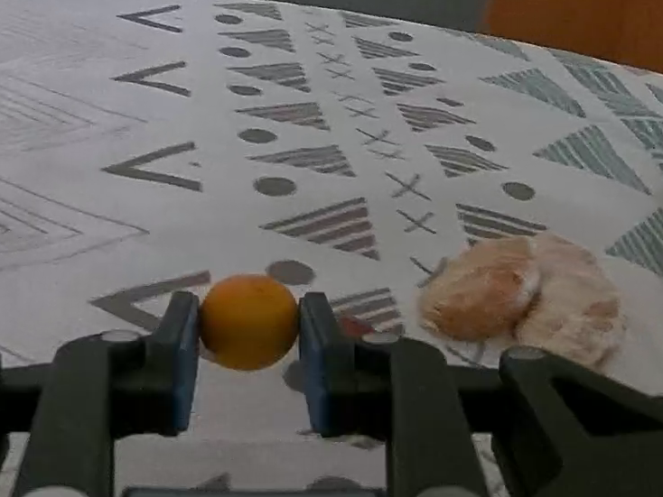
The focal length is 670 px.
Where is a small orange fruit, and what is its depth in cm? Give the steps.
Pixel: (247, 314)
Endpoints: (248, 275), (248, 370)
Span in the image = 370 - 275 = 95 px
True span: about 2.0 cm
Depth = focal length * true span / span in the image = 670 * 2.0 / 95 = 14.1 cm
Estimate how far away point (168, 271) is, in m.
0.250
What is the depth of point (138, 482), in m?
0.177
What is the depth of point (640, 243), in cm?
31.3
